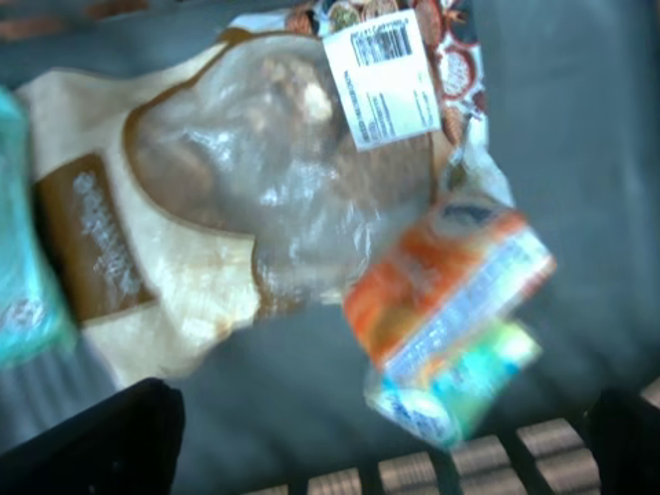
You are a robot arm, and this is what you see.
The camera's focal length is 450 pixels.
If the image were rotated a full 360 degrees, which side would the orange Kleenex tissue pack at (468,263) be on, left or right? right
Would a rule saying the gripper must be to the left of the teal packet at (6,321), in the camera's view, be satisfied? no
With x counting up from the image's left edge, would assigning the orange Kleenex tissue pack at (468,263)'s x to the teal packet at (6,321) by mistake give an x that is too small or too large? too large
